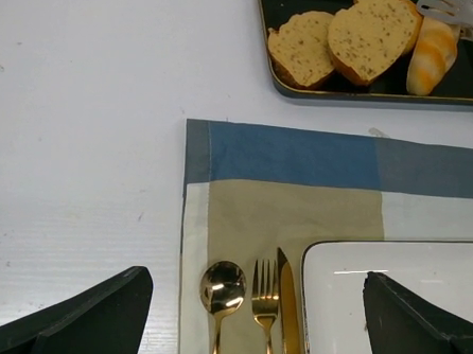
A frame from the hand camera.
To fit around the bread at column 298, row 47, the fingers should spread 0.06 meters.
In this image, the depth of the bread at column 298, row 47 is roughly 0.45 meters.
